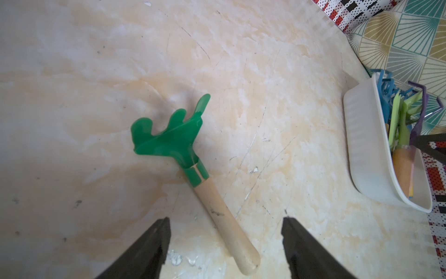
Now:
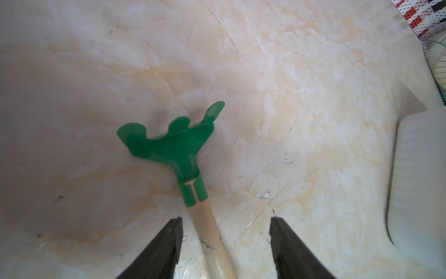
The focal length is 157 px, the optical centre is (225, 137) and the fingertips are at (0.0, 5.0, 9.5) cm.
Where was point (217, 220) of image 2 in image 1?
[221, 195]
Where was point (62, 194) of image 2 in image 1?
[80, 198]
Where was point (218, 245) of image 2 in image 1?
[227, 212]
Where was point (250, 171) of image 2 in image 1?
[238, 152]
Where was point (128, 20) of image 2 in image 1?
[112, 41]
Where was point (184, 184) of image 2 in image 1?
[188, 168]
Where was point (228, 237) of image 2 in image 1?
[231, 209]
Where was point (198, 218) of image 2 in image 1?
[206, 193]
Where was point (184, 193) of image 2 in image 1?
[189, 177]
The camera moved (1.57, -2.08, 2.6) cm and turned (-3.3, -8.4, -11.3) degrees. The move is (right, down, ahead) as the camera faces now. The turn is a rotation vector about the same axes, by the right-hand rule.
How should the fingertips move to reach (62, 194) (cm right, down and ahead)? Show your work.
Same point in image 1: (80, 198)
Lens distortion: small
With the camera's turn undone = (80, 198) rotated by (3.3, 8.4, 11.3) degrees = (113, 158)
Disparity in x = 113 - 62 = 51 px
Pixels from centre = 113 - 225 = -112 px
Depth = (focal length * move right - pixels from centre * move ahead) / disparity = (157 * 1.57 - (-112) * 2.6) / 51 = (246.49 - (-291.2)) / 51 = 537.69 / 51 = 10.5 cm
Right of the camera ≈ -10.9 cm
Down from the camera ≈ 3.5 cm
From the fingertips = (right, down, depth) - fingertips = (-10.9, 3.5, 10.5) - (0.0, 5.0, 9.5) = (-10.9, -1.5, 1.0) cm
Between the fingers? no
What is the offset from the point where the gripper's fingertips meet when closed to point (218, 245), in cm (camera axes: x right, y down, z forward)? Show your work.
Same point in image 1: (227, 212)
Lens distortion: small
With the camera's turn undone = (227, 212) rotated by (3.3, 8.4, 11.3) degrees = (236, 203)
Disparity in y = 203 - 245 = -42 px
Pixels from centre = 203 - 137 = 66 px
Depth = (focal length * move down - pixels from centre * move ahead) / disparity = (157 * (-2.08) - 66 * 2.6) / (-42) = (-326.56 - 171.6) / (-42) = -498.16 / (-42) = 11.9 cm
Right of the camera ≈ -0.5 cm
Down from the camera ≈ 7.7 cm
From the fingertips = (right, down, depth) - fingertips = (-0.5, 7.7, 11.9) - (0.0, 5.0, 9.5) = (-0.5, 2.7, 2.4) cm
Between the fingers? no
